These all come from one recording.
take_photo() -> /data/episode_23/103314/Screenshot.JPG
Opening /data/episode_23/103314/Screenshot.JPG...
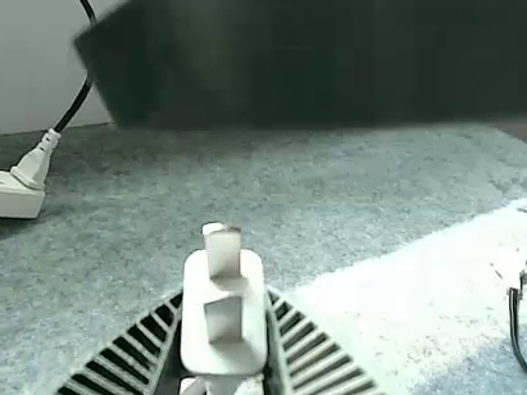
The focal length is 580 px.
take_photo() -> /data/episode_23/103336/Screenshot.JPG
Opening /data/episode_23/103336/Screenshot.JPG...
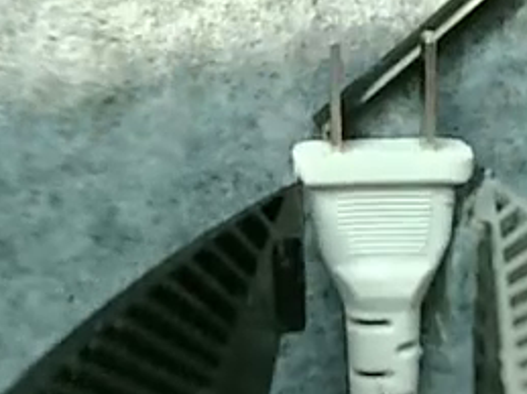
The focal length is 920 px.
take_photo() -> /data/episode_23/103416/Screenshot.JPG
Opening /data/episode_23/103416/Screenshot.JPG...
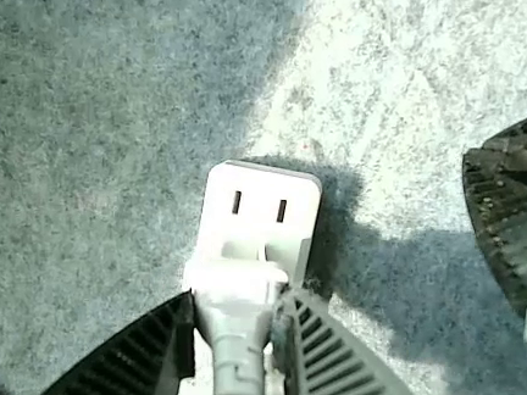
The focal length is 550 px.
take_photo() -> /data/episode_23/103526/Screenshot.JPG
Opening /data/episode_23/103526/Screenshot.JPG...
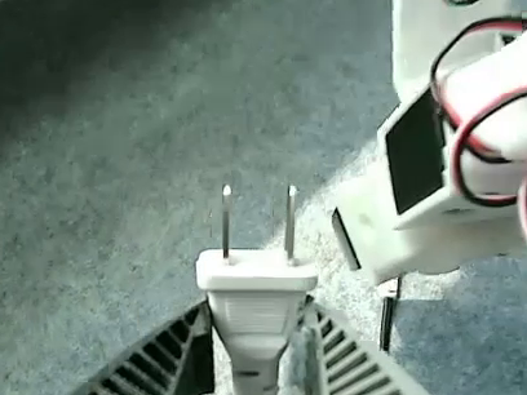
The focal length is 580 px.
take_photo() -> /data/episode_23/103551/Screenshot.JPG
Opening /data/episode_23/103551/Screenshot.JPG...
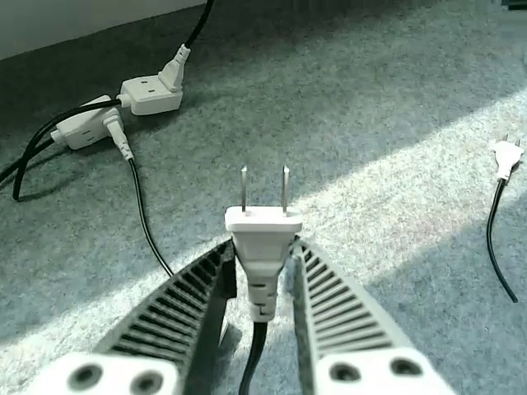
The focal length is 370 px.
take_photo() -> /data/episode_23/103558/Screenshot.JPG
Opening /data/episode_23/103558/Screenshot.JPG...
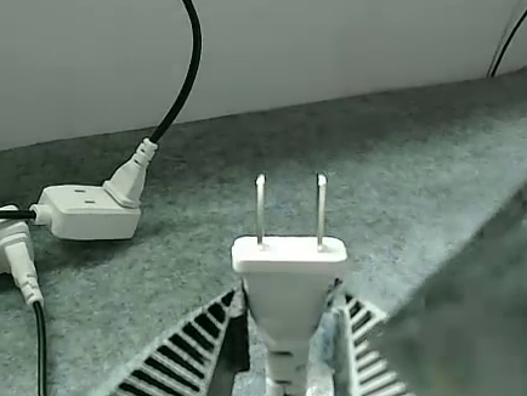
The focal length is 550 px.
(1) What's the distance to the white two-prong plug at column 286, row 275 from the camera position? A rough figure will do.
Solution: 118 mm.
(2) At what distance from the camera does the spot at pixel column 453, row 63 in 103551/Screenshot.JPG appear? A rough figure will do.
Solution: 421 mm.
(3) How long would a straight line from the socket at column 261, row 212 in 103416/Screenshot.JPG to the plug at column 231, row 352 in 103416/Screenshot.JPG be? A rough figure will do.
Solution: 42 mm.
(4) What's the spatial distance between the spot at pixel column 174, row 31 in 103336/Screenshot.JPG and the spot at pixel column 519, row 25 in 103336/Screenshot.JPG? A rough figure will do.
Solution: 49 mm.
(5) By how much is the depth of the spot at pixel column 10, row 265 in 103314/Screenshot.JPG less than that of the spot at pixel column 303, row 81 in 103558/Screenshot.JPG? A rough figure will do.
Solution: 179 mm.
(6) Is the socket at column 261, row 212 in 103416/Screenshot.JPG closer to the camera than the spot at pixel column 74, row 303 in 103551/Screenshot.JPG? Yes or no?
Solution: Yes.
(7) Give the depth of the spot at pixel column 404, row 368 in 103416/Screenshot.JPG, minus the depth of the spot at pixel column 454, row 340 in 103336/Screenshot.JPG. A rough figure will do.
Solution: 27 mm.
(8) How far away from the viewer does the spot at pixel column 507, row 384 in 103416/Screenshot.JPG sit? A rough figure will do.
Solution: 157 mm.
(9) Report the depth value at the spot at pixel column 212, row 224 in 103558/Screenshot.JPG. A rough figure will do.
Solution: 344 mm.
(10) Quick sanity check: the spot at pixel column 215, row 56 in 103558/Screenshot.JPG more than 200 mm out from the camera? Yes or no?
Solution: Yes.
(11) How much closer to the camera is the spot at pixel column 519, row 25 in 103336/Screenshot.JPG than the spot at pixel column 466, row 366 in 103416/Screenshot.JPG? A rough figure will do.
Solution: 31 mm.
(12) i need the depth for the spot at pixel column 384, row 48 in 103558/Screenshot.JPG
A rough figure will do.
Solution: 530 mm.
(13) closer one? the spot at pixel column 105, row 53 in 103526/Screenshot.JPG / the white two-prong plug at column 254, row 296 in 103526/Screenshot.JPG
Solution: The white two-prong plug at column 254, row 296 in 103526/Screenshot.JPG.
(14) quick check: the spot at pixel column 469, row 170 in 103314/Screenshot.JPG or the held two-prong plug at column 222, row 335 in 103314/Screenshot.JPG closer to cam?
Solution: The held two-prong plug at column 222, row 335 in 103314/Screenshot.JPG.
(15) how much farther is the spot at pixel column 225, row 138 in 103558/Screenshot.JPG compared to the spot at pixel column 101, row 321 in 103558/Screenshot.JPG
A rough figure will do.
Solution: 166 mm.
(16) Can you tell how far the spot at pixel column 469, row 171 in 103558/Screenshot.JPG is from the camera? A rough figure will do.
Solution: 431 mm.
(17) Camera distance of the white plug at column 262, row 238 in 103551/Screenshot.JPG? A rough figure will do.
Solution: 119 mm.
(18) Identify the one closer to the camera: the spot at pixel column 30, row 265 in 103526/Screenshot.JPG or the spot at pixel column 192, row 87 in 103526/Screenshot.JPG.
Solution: The spot at pixel column 30, row 265 in 103526/Screenshot.JPG.
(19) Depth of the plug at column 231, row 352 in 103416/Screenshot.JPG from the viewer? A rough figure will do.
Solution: 115 mm.
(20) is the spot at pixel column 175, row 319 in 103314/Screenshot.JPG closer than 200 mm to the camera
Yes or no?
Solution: Yes.
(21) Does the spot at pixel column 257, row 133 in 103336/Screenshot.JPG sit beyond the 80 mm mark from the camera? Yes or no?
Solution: Yes.
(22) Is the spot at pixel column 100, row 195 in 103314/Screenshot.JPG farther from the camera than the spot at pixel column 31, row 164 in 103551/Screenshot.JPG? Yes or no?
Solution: Yes.
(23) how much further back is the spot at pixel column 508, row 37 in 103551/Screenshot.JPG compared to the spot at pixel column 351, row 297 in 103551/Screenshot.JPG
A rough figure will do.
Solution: 358 mm.
